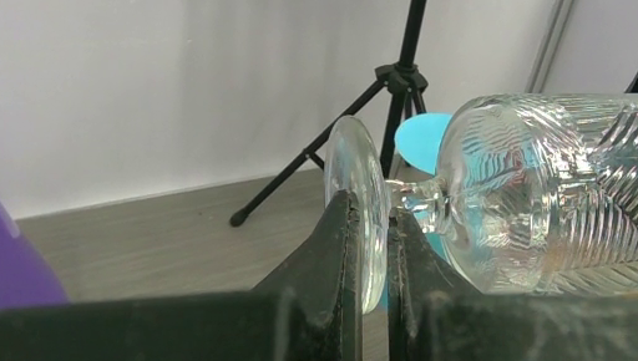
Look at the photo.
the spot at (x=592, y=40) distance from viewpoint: 95.2 cm
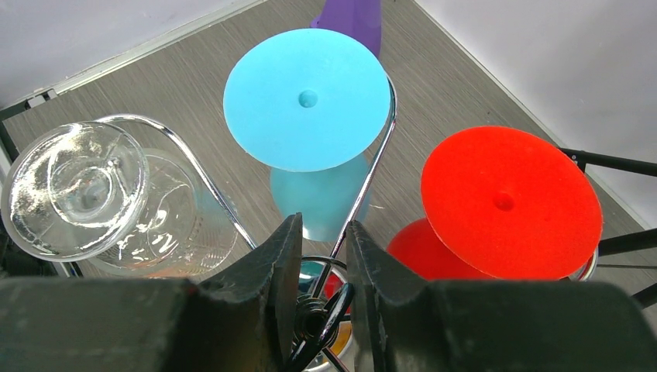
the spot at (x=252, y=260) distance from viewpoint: 9.5 cm
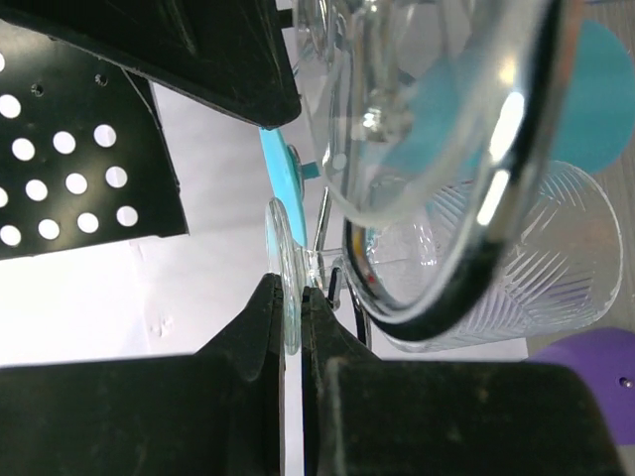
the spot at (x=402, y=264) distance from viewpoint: 14.8 cm
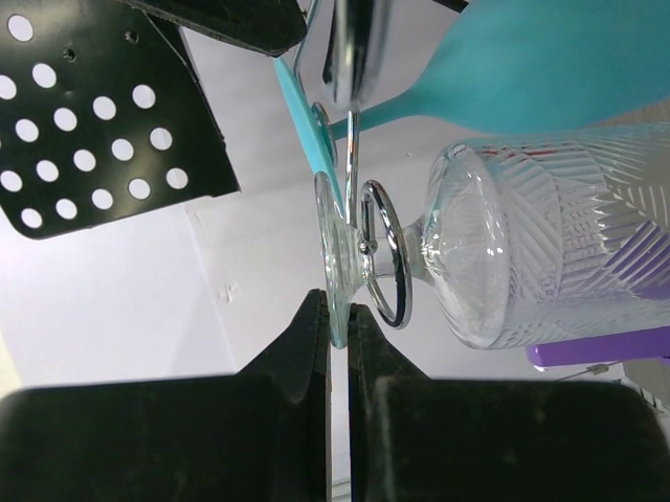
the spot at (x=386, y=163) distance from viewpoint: 67.7 cm
